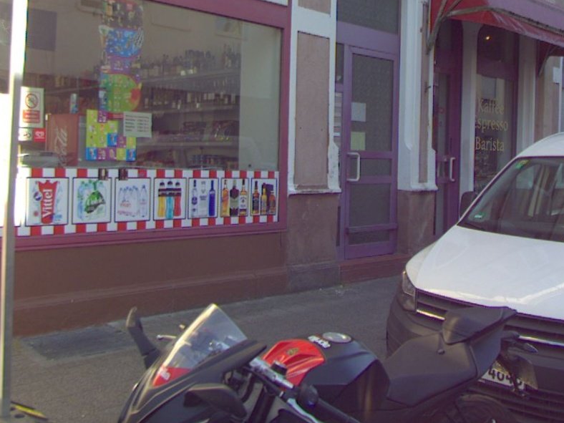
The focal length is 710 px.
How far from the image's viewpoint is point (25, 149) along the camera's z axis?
5538 mm

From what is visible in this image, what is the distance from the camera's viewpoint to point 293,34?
728 centimetres

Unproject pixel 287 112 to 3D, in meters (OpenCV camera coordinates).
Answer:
(0.05, -0.99, 7.34)

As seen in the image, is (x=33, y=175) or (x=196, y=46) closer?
(x=33, y=175)

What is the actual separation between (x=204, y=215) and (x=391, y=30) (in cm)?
378

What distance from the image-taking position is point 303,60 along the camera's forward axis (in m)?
7.44

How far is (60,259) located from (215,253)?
163 centimetres

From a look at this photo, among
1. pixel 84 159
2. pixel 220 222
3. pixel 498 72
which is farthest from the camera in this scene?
pixel 498 72

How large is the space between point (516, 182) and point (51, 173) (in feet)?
11.4

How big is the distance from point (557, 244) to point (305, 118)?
3731mm

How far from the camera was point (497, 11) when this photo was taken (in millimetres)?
8623

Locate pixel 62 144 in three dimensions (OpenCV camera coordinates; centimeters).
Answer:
(-184, -54, 583)

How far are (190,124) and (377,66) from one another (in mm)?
2459

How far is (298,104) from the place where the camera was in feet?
24.5

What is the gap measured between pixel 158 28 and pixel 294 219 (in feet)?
12.6

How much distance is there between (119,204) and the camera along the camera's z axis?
5.99m

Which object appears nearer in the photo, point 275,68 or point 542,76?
point 275,68

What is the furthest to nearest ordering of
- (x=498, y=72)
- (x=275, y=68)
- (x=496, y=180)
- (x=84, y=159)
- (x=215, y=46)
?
(x=498, y=72) → (x=215, y=46) → (x=275, y=68) → (x=84, y=159) → (x=496, y=180)

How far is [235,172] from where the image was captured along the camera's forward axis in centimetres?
688

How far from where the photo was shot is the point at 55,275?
551cm

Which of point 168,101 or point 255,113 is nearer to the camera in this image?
point 255,113

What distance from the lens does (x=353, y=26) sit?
832 centimetres

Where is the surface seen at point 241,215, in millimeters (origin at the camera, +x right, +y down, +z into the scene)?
(-403, 30, 7002)
